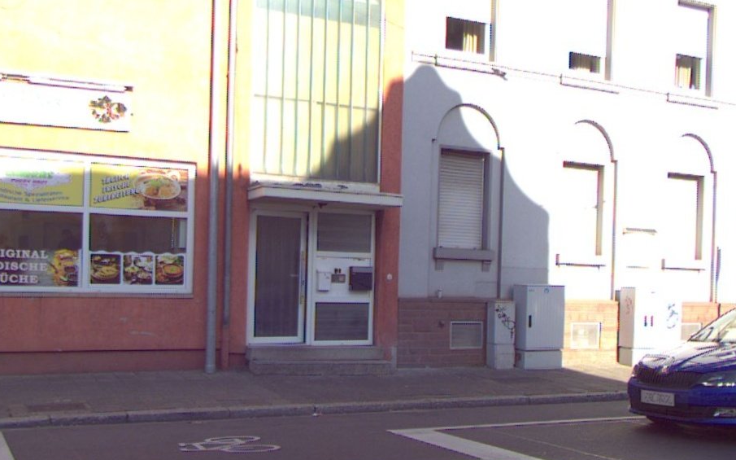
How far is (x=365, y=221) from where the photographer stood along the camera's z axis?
42.8ft

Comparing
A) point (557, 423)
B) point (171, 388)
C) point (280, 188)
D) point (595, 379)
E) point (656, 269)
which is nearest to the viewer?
point (557, 423)

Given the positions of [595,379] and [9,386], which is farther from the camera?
[595,379]

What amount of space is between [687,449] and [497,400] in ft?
11.1

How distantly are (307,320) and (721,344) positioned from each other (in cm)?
598

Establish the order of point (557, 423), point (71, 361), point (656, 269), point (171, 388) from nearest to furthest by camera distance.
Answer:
point (557, 423) → point (171, 388) → point (71, 361) → point (656, 269)

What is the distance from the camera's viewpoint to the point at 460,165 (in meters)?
14.2

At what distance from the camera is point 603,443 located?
301 inches

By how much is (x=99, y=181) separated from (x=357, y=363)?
4.59 meters

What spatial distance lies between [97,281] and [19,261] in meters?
1.06

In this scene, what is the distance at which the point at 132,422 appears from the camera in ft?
26.8

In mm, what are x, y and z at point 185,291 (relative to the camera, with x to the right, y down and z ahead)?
(-2643, 861, 11388)

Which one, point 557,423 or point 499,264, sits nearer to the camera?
point 557,423

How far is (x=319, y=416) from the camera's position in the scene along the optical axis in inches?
346

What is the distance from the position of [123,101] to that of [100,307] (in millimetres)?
2766

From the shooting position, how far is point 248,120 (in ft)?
39.4

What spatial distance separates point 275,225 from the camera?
40.2 ft

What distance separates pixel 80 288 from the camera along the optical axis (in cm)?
1068

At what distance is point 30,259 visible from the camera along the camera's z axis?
34.4ft

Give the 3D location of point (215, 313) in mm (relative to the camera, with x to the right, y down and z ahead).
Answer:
(-2249, 1193, 11632)

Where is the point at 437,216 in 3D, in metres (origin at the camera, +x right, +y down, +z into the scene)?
(1.17, -0.20, 13.94)

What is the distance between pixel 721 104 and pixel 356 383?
33.8ft
